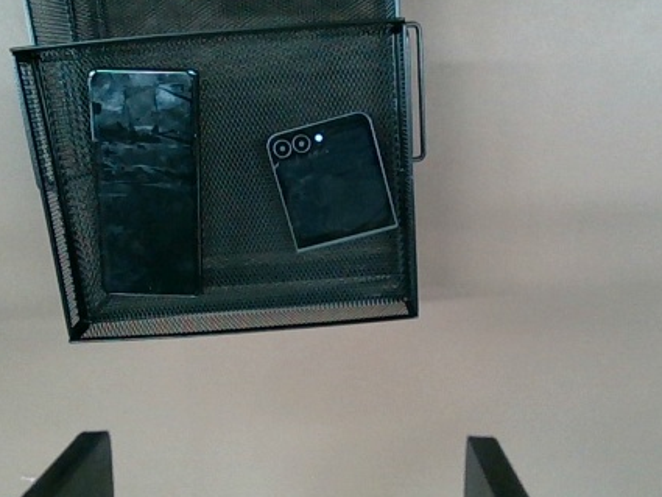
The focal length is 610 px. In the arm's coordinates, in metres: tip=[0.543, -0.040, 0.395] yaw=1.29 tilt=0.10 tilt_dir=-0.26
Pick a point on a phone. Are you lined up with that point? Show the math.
Phone: pixel (145, 111)
Where the gripper would land: (313, 239)
Error right in the picture ≈ -0.107 m
Error up in the picture ≈ 0.088 m
Picture right, in the arm's axes = (cos(yaw), sin(yaw)) = (cos(1.29), sin(1.29)) = (0.277, 0.961)
Picture up, in the arm's axes = (-sin(yaw), cos(yaw)) = (-0.961, 0.277)
Move = error right × picture right + error up × picture up = -0.107 × (0.277, 0.961) + 0.088 × (-0.961, 0.277) = (-0.114, -0.078) m
Target = tip + move = (0.543, -0.040) + (-0.114, -0.078) = (0.429, -0.118) m
Distance to move = √((-0.114)² + (-0.078)²) = 0.138 m
Lined up (within 0.02 m)? 0.138 ≥ 0.02, so no
